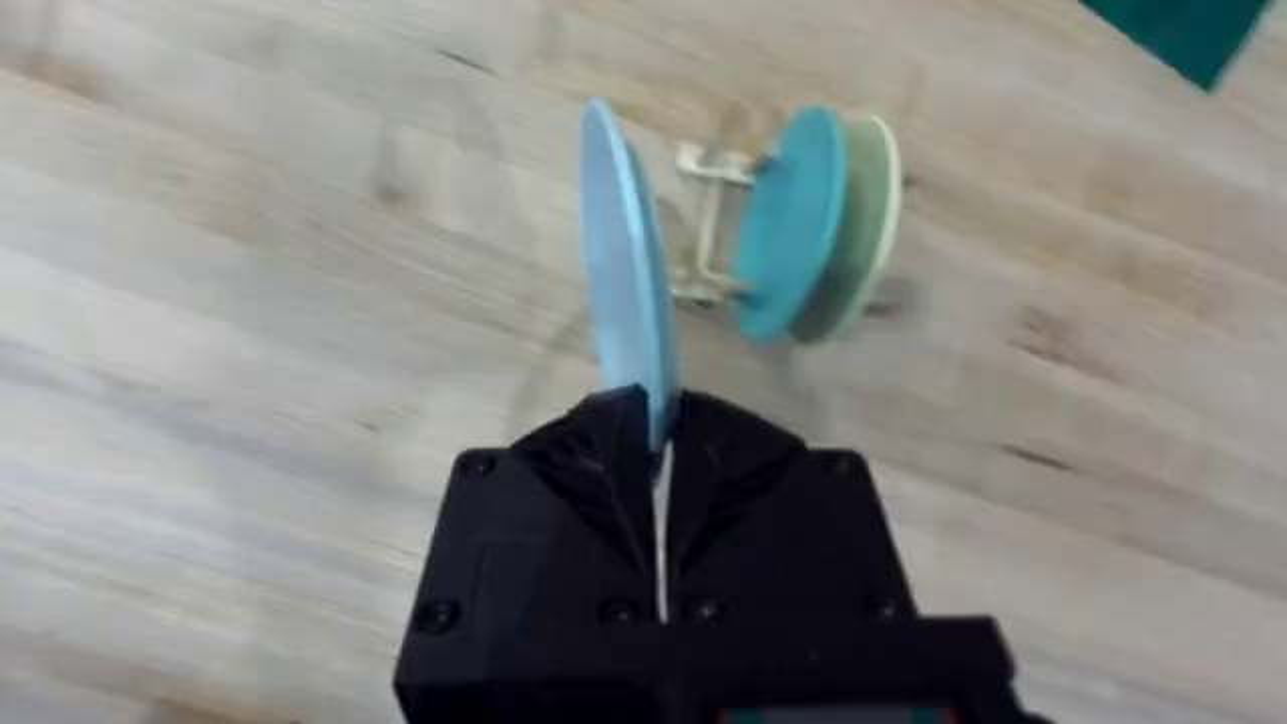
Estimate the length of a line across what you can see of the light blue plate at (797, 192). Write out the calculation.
True size ≈ 10.9 cm
Edges: (765, 339), (816, 107)
Size in pixels = √((816 − 765)² + (339 − 107)²) = 238 px
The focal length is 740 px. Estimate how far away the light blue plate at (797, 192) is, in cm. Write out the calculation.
Depth = focal length × true size ÷ size in pixels = 740 × 10.9 ÷ 238 = 33.9 cm
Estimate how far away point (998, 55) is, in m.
0.423
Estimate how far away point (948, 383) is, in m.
0.432
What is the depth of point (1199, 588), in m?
0.451
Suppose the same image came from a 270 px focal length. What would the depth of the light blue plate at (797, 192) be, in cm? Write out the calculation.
Depth = focal length × true size ÷ size in pixels = 270 × 10.9 ÷ 238 = 12.4 cm
